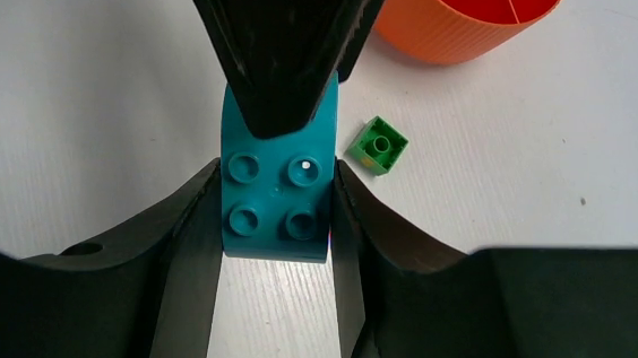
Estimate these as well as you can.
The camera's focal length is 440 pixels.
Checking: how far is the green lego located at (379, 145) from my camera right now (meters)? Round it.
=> I'd estimate 0.34 m.
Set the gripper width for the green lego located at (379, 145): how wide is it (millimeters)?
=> About 37 mm across.
